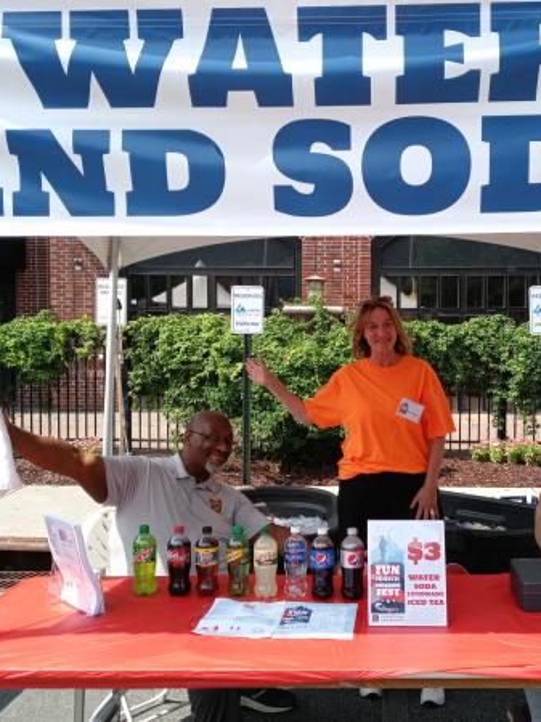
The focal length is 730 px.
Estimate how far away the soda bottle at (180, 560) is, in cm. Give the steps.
Edge pixels: (178, 525), (178, 596)
Actual size ≈ 25.3 cm
Size in pixels = 596 - 525 = 71 px
Distance = focal length × actual size / size in pixels = 730 × 25.3 / 71 = 260.1 cm
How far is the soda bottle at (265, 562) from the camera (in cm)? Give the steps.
Edge pixels: (265, 533), (265, 599)
Actual size ≈ 23.0 cm
Size in pixels = 599 - 533 = 66 px
Distance = focal length × actual size / size in pixels = 730 × 23.0 / 66 = 254.4 cm
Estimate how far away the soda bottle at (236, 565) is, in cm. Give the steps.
Edge pixels: (238, 525), (238, 597)
Actual size ≈ 25.4 cm
Size in pixels = 597 - 525 = 72 px
Distance = focal length × actual size / size in pixels = 730 × 25.4 / 72 = 257.5 cm
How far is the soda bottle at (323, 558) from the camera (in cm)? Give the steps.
Edge pixels: (323, 525), (321, 600)
Actual size ≈ 26.1 cm
Size in pixels = √((323 - 321)² + (600 - 525)²) = 75 px
Distance = focal length × actual size / size in pixels = 730 × 26.1 / 75 = 254.0 cm
